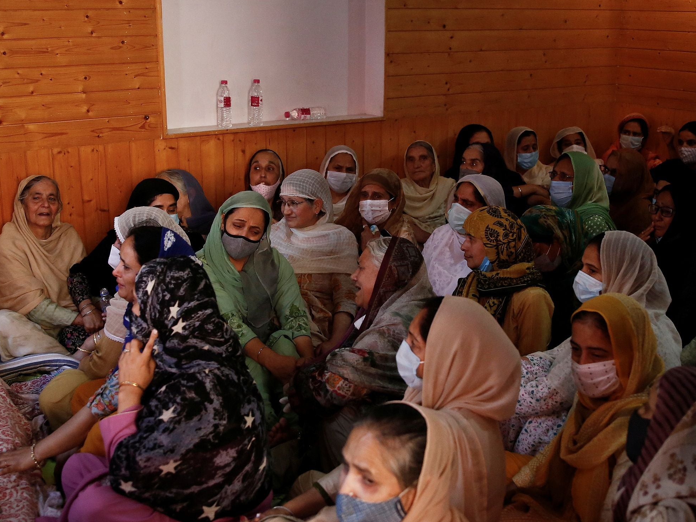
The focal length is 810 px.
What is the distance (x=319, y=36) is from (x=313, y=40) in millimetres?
65

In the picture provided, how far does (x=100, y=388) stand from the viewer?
266 cm

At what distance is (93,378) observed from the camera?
322 centimetres

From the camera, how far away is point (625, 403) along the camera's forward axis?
223cm

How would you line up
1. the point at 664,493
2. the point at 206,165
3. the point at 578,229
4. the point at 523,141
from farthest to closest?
1. the point at 523,141
2. the point at 206,165
3. the point at 578,229
4. the point at 664,493

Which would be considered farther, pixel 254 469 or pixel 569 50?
pixel 569 50

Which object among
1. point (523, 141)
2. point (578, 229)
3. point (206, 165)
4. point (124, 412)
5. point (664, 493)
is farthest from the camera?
point (523, 141)

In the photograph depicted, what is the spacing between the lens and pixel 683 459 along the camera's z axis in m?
1.77

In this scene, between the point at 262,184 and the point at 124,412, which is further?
the point at 262,184

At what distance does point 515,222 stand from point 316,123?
8.14ft

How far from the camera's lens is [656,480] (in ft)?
5.90

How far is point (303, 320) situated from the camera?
11.7 ft

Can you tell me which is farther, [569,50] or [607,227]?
[569,50]

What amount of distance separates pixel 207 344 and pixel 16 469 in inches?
38.0

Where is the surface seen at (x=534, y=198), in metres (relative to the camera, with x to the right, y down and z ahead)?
(1.28, -0.43, 5.55)

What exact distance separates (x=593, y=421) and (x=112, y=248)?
1976mm

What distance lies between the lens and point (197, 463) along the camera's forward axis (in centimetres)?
216

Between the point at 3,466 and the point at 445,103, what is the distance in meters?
4.37

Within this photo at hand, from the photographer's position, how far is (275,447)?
2993 millimetres

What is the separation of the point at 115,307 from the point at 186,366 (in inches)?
33.7

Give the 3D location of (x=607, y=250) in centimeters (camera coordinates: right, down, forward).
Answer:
(98, -4, 306)

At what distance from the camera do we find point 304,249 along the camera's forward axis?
4.06 metres

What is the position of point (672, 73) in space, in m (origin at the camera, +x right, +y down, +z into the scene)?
(2.71, -1.57, 6.77)
